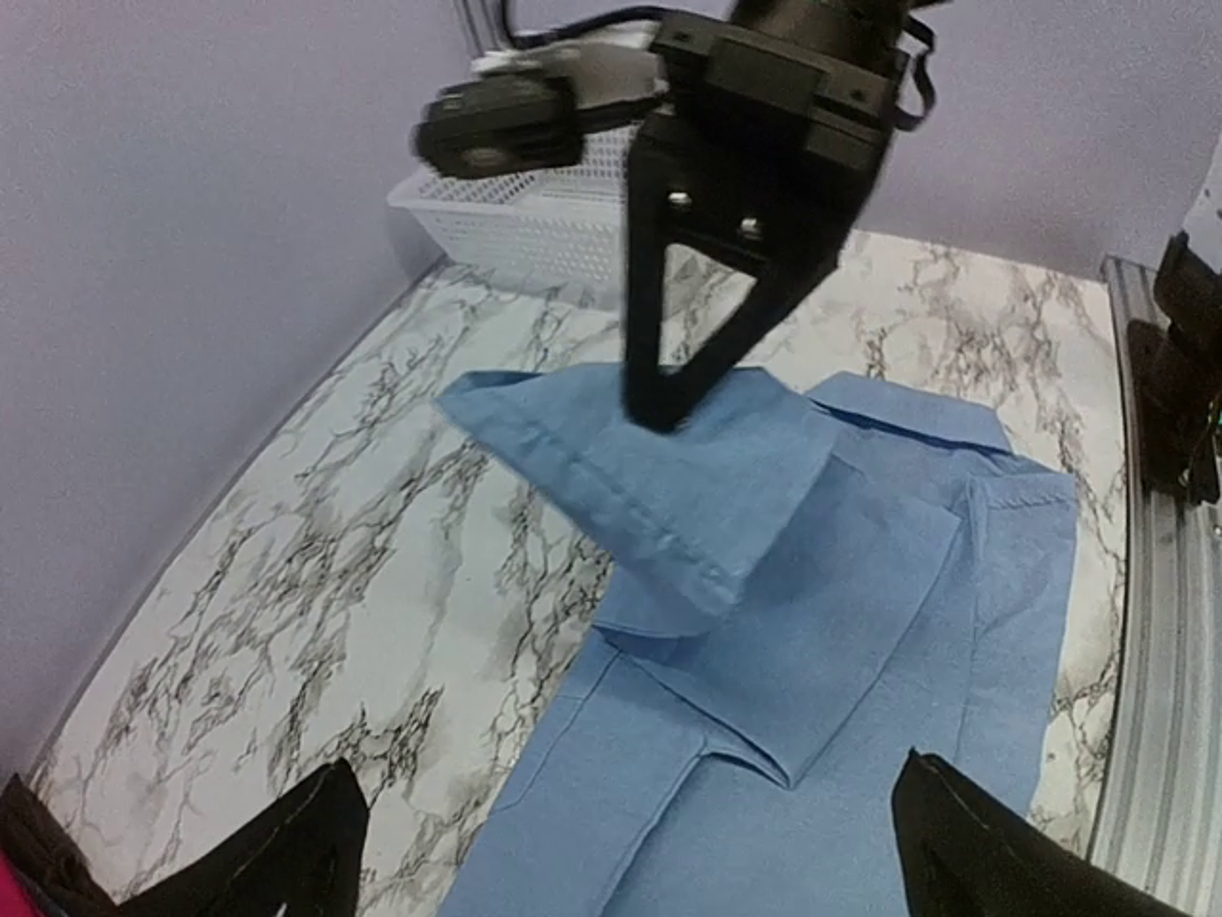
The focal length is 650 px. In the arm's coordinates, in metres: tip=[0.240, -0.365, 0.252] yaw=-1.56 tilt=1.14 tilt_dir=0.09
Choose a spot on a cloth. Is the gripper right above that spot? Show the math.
Cloth: at (711, 765)
Going straight down, the gripper lands at: (709, 884)
Error right in the picture: about 0.004 m
Error up in the picture: about 0.061 m
Picture right, in the arm's axes = (cos(yaw), sin(yaw)) = (cos(-1.56), sin(-1.56)) = (0.011, -1.000)
Picture up, in the arm's axes = (-sin(yaw), cos(yaw)) = (1.000, 0.011)
Move = error right * picture right + error up * picture up = 0.004 * (0.011, -1.000) + 0.061 * (1.000, 0.011) = (0.061, -0.003) m
Target = tip + move = (0.240, -0.365) + (0.061, -0.003) = (0.301, -0.368) m
Distance to move = sqrt(0.061^2 + (-0.003)^2) = 0.061 m
Lined up (within 0.02 m)? 0.061 >= 0.02, so no
